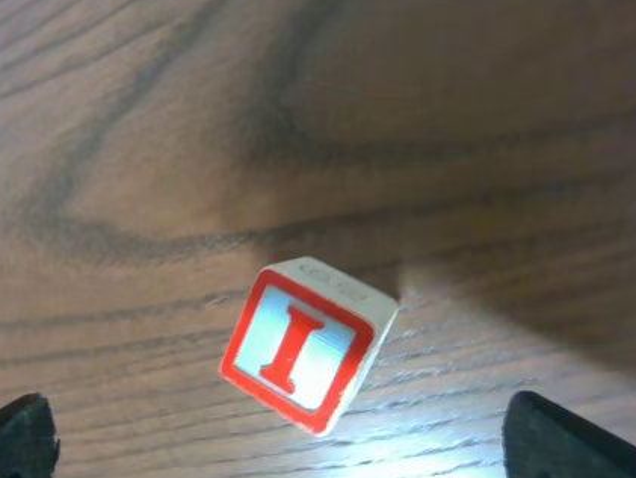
Q: Please tell me the depth of the cube as seen from the camera. Report lengths in millimeters. No need to be exact. Answer in JSON.
A: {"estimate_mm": 107}
Q: Estimate the sideways and vertical offset of the cube from the gripper's line of sight. Report lengths in millimeters. No need to be exact. Answer in JSON. Use signs: + is left and down.
A: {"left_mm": -9, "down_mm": -14}
